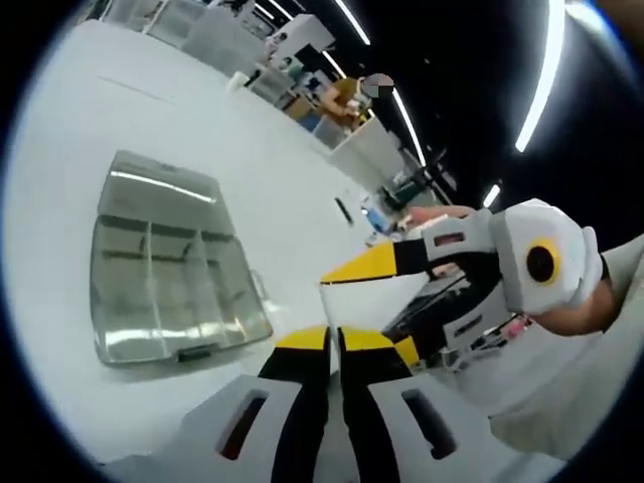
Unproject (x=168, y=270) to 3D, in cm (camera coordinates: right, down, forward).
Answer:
(-16.9, 3.7, 17.2)

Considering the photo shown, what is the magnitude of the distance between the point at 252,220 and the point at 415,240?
27.8cm

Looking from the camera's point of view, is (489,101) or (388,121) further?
(388,121)

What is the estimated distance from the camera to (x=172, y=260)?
182 millimetres

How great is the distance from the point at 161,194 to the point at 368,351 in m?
0.26

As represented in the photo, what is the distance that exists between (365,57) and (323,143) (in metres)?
3.90

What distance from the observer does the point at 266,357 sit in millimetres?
208

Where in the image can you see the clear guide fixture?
(166,263)

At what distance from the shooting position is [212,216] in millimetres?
228

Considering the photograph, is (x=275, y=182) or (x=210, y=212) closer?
(x=210, y=212)

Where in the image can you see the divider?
(363, 301)

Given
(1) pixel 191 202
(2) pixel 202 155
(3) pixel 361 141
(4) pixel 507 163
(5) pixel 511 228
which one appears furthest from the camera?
(4) pixel 507 163

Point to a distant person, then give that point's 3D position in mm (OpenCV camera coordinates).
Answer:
[347, 95], at (135, -1144, 1484)

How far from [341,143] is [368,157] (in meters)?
0.28

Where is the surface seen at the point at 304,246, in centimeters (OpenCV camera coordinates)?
(-5.3, 2.3, 42.2)

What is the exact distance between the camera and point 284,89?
2344 mm

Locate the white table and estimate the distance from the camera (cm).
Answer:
(253, 152), 48.4 cm

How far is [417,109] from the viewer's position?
3.96m

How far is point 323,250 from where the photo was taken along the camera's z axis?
0.47 meters

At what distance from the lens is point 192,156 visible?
0.29 m

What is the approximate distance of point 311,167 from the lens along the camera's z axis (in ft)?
2.63
